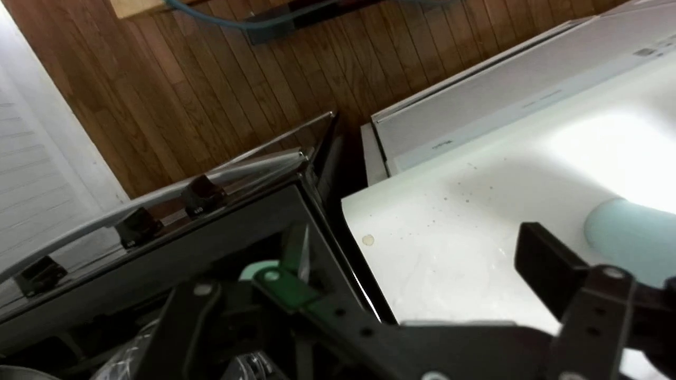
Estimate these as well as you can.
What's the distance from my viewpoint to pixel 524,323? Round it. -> 0.42m
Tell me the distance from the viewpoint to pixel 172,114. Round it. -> 1.29m
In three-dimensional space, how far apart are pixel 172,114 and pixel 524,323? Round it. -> 1.22m
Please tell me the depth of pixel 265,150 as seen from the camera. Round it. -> 1.18m
